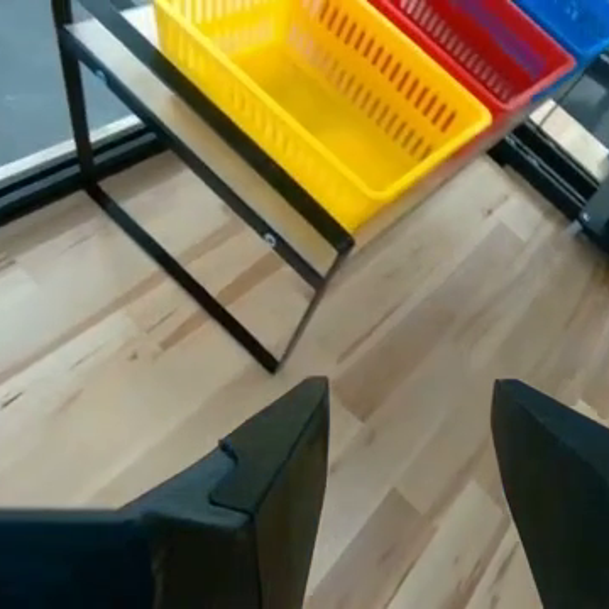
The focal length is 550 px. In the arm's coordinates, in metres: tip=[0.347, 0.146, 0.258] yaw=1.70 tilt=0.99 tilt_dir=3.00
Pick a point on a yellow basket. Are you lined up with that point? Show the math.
Yellow basket: pixel (351, 107)
Going straight down, the gripper lands at: (216, 581)
Offset right in the picture ≈ 0.020 m
Offset up in the picture ≈ 0.248 m
Picture right, in the arm's axes = (cos(yaw), sin(yaw)) = (cos(1.70), sin(1.70)) = (-0.129, 0.992)
Picture up, in the arm's axes = (-sin(yaw), cos(yaw)) = (-0.992, -0.129)
Move = offset right · picture right + offset up · picture up = 0.020 · (-0.129, 0.992) + 0.248 · (-0.992, -0.129) = (-0.249, -0.012) m
Target = tip + move = (0.347, 0.146) + (-0.249, -0.012) = (0.098, 0.134) m
Distance to move = √((-0.249)² + (-0.012)²) = 0.249 m
Lined up (within 0.02 m)? 0.249 ≥ 0.02, so no
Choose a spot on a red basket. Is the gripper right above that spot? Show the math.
Red basket: pixel (477, 34)
Going straight down, the gripper lands at: (216, 581)
Offset right in the picture ≈ 0.115 m
Offset up in the picture ≈ 0.362 m
Picture right, in the arm's axes = (cos(yaw), sin(yaw)) = (cos(1.70), sin(1.70)) = (-0.129, 0.992)
Picture up, in the arm's axes = (-sin(yaw), cos(yaw)) = (-0.992, -0.129)
Move = offset right · picture right + offset up · picture up = 0.115 · (-0.129, 0.992) + 0.362 · (-0.992, -0.129) = (-0.374, 0.067) m
Target = tip + move = (0.347, 0.146) + (-0.374, 0.067) = (-0.027, 0.213) m
Distance to move = √((-0.374)² + 0.067²) = 0.380 m
Lined up (within 0.02 m)? 0.380 ≥ 0.02, so no
